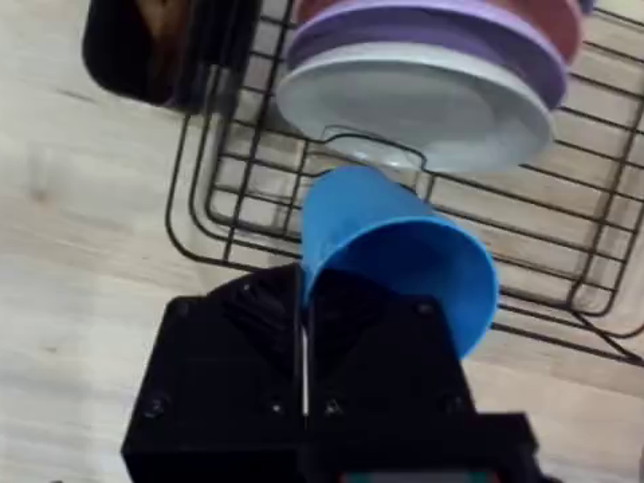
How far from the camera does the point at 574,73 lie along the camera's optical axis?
43.3 cm

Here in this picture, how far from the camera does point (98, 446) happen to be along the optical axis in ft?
1.392

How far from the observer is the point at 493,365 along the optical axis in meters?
0.467

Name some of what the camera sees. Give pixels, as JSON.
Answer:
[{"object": "cup", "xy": [395, 256]}]

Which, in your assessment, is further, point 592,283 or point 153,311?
point 592,283

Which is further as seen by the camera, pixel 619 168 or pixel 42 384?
pixel 619 168

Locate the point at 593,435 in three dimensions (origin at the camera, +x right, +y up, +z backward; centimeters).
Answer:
(26.5, -19.0, -49.5)

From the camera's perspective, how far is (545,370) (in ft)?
1.561

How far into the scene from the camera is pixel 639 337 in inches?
19.09

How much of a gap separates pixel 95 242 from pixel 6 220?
0.072 m

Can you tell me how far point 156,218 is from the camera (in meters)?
0.400

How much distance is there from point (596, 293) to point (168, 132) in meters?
0.410

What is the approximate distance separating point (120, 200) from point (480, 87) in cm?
28.4

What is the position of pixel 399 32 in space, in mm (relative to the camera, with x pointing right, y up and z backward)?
(40, 109, -257)

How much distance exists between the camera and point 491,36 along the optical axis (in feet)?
0.852

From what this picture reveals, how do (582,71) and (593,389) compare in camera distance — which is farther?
(593,389)

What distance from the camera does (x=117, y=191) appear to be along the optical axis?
1.287ft

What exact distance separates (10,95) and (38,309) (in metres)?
0.173
